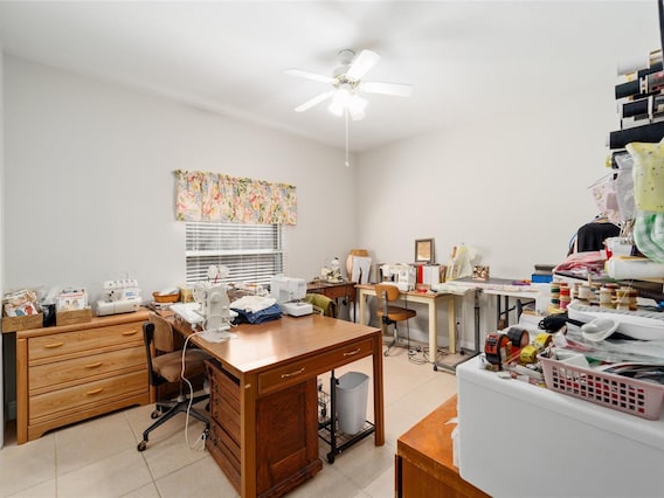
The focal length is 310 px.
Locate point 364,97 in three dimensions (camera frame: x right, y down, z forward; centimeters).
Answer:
(33, -155, 322)

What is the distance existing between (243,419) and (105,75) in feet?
10.2

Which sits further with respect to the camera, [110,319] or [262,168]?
[262,168]

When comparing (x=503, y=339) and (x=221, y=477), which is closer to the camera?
(x=503, y=339)

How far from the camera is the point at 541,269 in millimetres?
3016

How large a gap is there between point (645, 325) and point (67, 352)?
3149 mm

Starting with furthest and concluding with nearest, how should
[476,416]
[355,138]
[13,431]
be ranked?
1. [355,138]
2. [13,431]
3. [476,416]

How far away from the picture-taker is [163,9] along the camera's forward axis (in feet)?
6.52

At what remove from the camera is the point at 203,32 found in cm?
220

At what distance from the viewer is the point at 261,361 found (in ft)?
5.14

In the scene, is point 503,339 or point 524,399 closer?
point 524,399

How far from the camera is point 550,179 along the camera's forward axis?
3341 millimetres

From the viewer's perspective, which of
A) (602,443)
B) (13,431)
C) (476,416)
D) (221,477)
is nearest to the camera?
(602,443)

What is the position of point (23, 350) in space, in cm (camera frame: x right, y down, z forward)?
(-213, 70, 212)

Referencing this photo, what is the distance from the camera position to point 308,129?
4.10m

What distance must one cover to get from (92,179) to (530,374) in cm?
345

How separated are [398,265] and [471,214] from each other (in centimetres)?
109

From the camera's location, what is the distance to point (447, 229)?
4.12 meters

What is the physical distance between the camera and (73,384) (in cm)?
229

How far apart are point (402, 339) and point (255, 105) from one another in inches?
140

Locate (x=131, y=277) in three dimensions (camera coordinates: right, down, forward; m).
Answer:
(-1.93, 0.28, 2.97)

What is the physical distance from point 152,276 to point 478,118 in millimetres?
4038

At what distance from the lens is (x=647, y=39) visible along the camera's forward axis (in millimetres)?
2295
